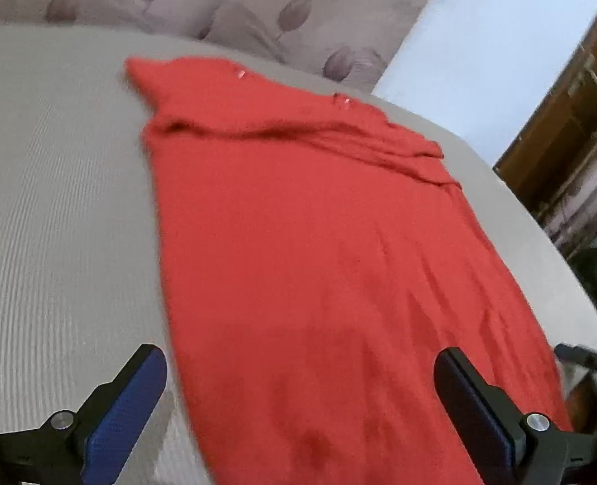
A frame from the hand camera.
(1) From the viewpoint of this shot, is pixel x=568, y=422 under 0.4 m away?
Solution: Yes
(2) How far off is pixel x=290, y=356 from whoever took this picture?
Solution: 0.17 m
